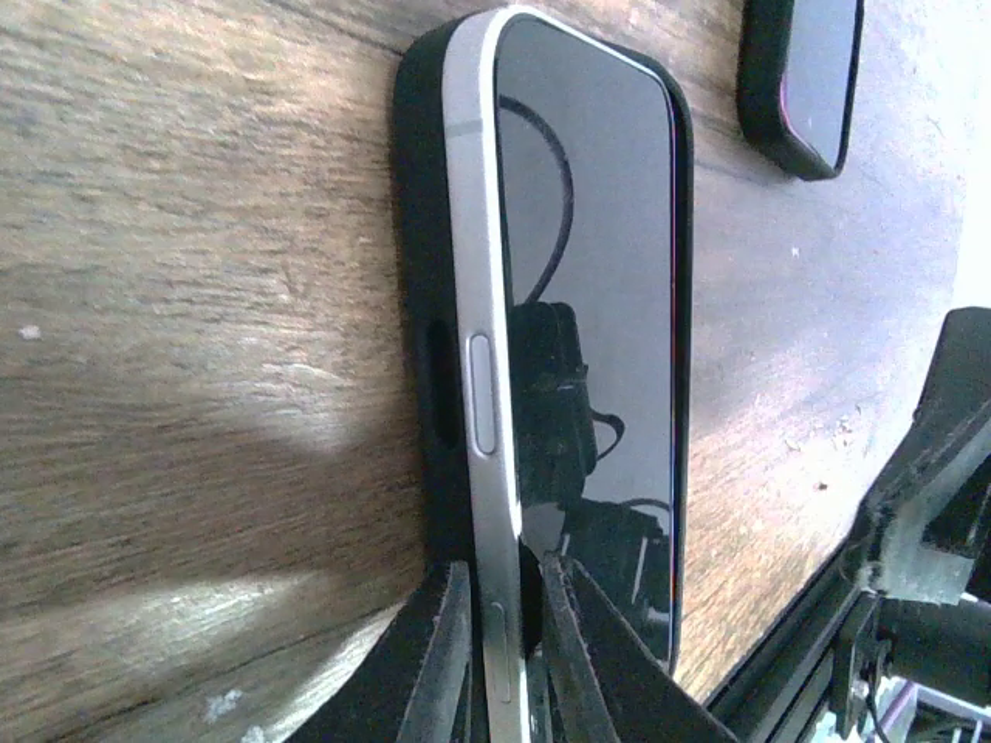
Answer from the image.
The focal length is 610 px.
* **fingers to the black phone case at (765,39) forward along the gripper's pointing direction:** 0.12 m
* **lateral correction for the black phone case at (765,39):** right
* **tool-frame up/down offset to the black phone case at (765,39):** up by 0.09 m
